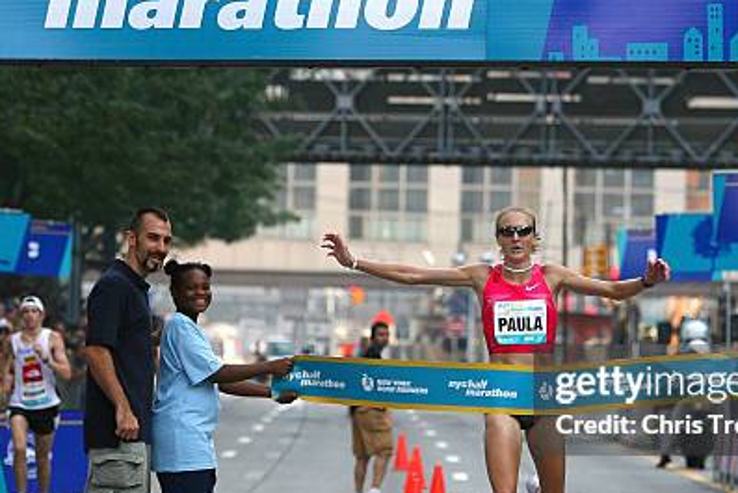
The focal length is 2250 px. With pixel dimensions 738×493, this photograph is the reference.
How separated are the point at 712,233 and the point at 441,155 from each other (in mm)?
24221

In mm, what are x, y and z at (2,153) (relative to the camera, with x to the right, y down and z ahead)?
(-7339, -1862, 45433)

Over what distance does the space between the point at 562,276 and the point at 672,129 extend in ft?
161

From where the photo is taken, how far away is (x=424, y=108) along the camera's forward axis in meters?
74.3

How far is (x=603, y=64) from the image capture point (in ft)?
41.6

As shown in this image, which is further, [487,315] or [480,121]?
[480,121]

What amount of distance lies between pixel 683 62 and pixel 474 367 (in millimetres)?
2186

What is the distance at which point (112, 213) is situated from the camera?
5100cm

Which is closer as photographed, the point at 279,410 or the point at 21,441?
the point at 21,441

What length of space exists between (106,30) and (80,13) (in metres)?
0.18

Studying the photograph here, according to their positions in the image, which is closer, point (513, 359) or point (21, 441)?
point (513, 359)

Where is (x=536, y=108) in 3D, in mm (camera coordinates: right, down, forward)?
(4497, -3699, 60541)

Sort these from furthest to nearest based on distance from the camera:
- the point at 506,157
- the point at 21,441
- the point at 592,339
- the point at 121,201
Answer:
the point at 592,339, the point at 506,157, the point at 121,201, the point at 21,441

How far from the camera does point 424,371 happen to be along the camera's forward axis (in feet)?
40.3

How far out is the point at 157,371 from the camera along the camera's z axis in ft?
39.7

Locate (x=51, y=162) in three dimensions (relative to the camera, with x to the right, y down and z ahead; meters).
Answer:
(-6.35, -1.67, 45.28)

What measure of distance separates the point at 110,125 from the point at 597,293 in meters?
33.7

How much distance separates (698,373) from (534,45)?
2.09m

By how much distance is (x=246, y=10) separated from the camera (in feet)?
42.6

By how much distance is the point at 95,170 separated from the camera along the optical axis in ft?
150

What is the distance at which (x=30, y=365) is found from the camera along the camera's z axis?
19.8 meters

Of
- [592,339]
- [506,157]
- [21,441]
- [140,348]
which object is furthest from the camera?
[592,339]

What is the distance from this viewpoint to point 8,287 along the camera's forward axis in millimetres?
52996
